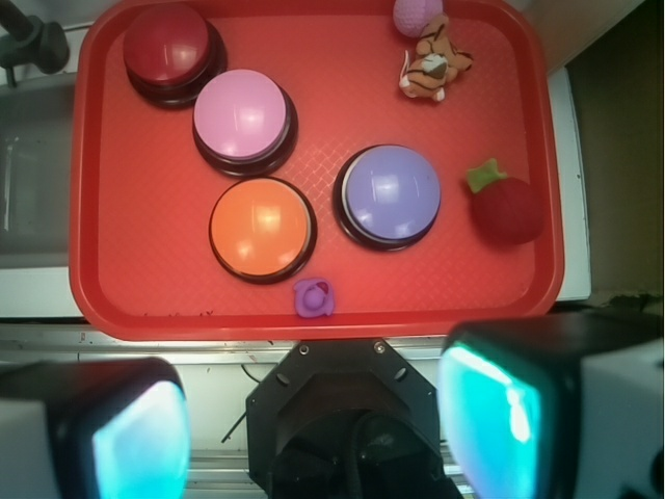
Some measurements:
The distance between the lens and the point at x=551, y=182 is 28.6cm.
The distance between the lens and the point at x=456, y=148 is 29.9cm.
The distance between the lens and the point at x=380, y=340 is 27.9cm.
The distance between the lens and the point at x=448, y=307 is 29.4cm.
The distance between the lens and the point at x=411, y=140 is 29.9cm.
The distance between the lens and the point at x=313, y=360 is 27.4cm.
